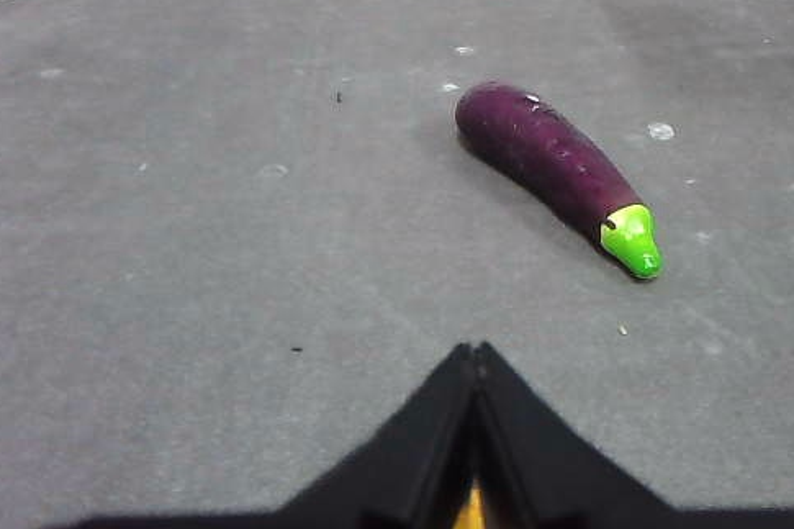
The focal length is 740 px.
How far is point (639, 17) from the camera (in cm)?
63.4
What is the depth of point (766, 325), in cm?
31.3
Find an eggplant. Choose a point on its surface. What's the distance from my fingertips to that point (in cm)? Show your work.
Where the fingertips would meet: at (478, 396), depth ≈ 12.3 cm
Eggplant: at (509, 125), depth ≈ 39.3 cm
Ahead = object depth − fingertip depth = 39.3 − 12.3 = 27.0 cm
Right of the fingertips ≈ 1.9 cm
Down from the fingertips ≈ -7.9 cm
Distance = √(ahead² + right² + down²) = √(27.0² + 1.9² + (-7.9)²) = 28.2 cm
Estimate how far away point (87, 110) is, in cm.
48.9
